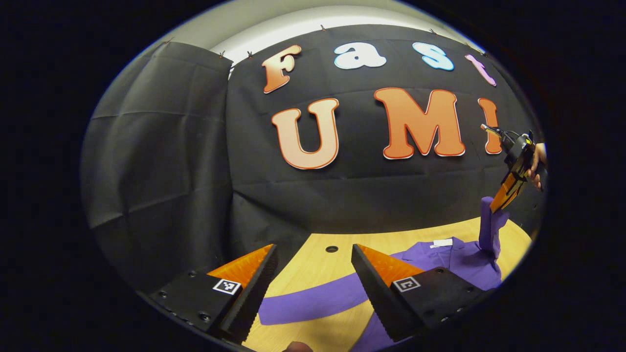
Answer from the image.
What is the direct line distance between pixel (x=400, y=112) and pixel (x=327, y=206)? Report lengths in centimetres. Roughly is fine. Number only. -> 59
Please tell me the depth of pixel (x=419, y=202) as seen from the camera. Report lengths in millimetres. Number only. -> 587
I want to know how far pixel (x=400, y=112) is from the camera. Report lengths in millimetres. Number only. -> 497
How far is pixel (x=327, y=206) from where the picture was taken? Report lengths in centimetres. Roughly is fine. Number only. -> 75
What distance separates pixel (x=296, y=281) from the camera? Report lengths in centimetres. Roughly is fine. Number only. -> 43
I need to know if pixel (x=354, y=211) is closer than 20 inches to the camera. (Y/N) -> N
